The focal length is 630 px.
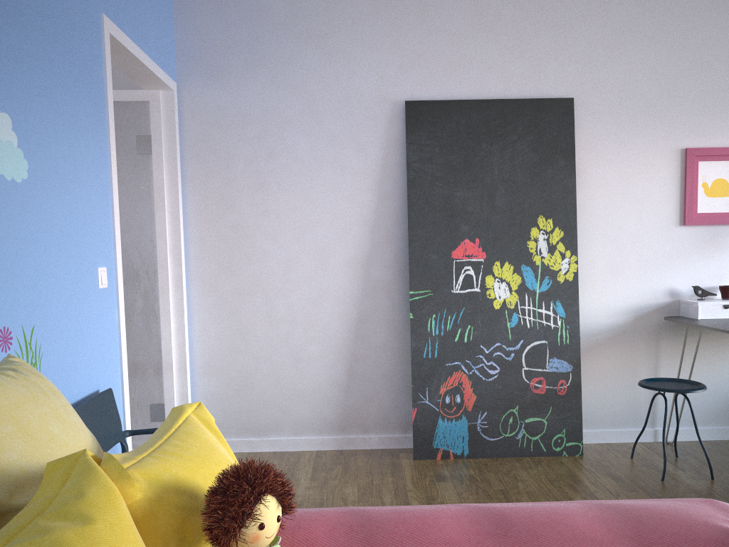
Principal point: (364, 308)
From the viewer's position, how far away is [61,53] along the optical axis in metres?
2.15

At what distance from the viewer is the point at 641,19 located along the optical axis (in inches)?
141

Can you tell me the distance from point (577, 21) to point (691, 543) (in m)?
3.03

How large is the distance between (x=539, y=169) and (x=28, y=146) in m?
2.61

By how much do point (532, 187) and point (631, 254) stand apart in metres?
0.72

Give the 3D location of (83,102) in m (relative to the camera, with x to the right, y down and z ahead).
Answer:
(-1.03, -0.76, 2.32)

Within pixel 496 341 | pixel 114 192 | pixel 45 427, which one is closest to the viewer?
pixel 45 427

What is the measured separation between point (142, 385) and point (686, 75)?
357 cm

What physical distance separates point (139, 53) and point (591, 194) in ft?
8.27

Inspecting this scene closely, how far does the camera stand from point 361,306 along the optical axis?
12.1 ft

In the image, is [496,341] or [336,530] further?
[496,341]

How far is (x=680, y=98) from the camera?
361 centimetres

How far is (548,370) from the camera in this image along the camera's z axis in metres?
3.55

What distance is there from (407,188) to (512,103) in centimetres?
77

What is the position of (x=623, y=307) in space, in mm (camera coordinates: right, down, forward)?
(1527, -5, 3710)

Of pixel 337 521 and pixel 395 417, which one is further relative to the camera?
pixel 395 417

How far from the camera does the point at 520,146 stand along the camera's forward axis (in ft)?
11.7

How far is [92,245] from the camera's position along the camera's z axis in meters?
2.36

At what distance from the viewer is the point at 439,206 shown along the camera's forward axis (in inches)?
140

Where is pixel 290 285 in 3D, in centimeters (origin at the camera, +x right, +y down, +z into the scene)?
(-43, -13, 367)

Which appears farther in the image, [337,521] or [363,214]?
[363,214]

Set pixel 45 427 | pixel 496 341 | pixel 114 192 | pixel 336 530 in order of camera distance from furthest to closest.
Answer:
pixel 496 341 > pixel 114 192 > pixel 336 530 > pixel 45 427

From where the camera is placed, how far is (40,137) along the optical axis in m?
1.99
